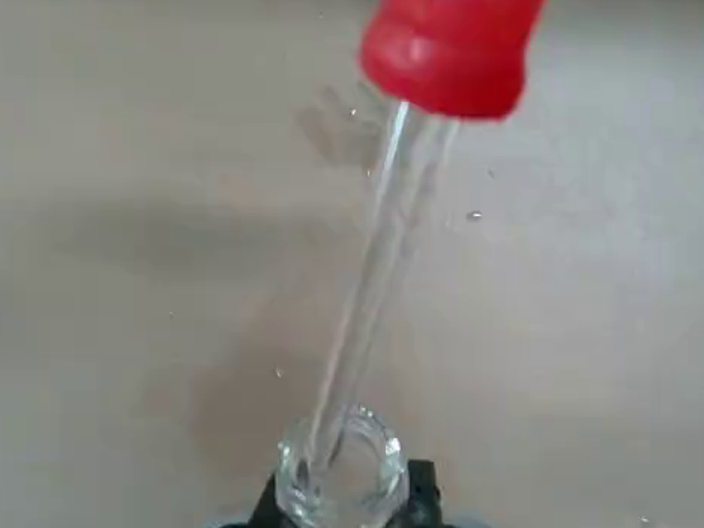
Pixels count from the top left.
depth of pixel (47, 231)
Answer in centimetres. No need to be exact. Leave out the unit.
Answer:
35
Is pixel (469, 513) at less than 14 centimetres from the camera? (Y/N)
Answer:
N
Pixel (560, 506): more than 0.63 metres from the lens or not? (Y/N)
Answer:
N
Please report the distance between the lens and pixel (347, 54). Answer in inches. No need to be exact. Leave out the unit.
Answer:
16
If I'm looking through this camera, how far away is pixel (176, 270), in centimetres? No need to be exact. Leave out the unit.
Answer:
33
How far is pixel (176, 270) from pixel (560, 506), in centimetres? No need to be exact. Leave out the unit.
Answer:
23
